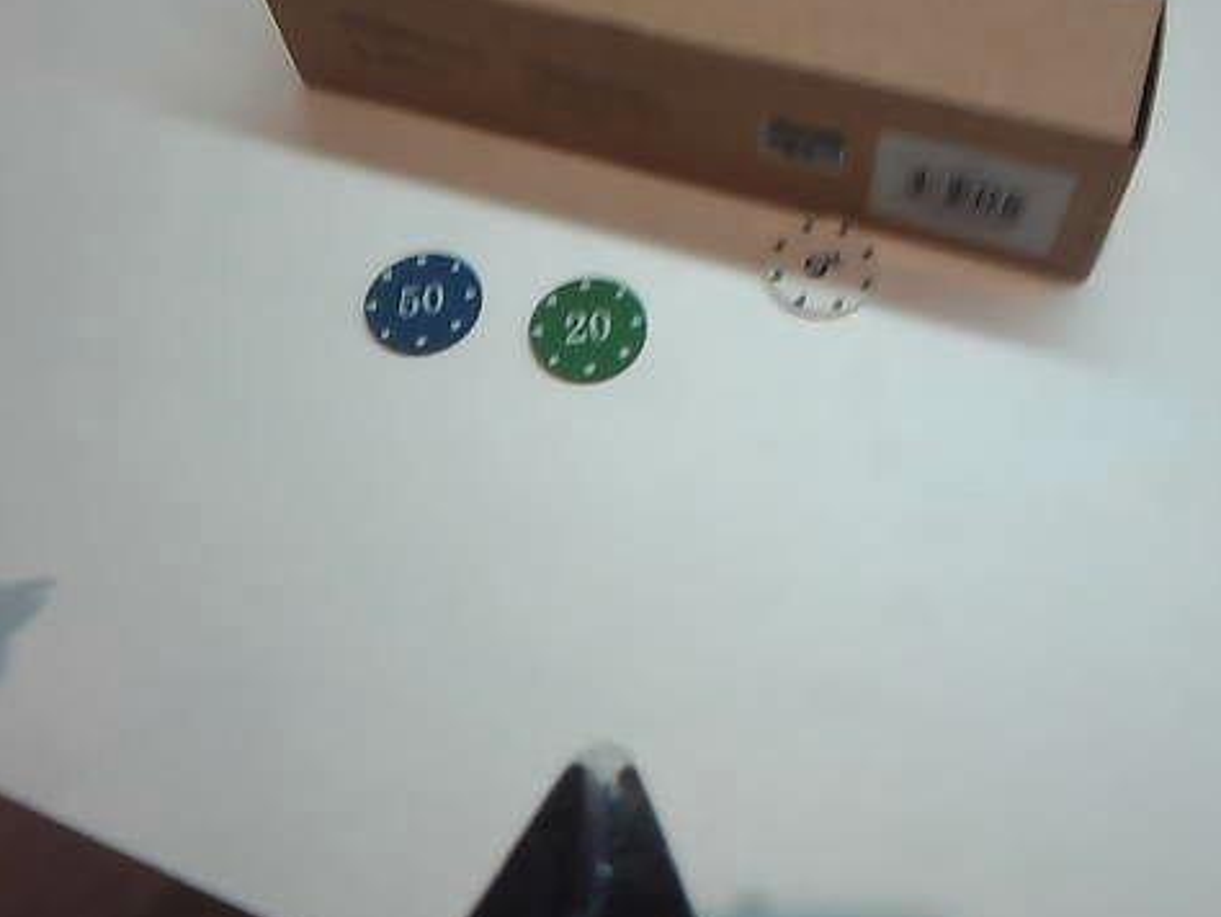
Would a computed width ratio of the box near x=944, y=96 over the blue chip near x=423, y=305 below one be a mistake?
Yes.
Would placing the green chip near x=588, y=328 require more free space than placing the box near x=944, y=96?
No.
